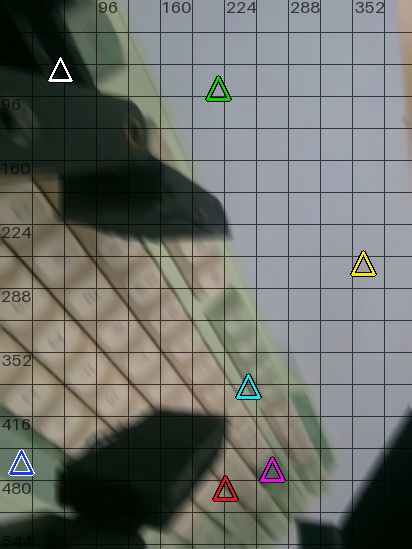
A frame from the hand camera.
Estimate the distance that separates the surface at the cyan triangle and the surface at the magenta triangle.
73 millimeters

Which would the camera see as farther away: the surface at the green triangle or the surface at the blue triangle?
The surface at the green triangle

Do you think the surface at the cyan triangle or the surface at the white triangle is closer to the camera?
The surface at the white triangle

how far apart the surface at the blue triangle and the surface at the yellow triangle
292 millimeters

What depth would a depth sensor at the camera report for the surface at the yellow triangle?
326 millimeters

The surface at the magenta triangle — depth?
240 millimeters

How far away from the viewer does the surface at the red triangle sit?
225 millimeters

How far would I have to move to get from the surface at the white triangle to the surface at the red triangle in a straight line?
234 millimeters

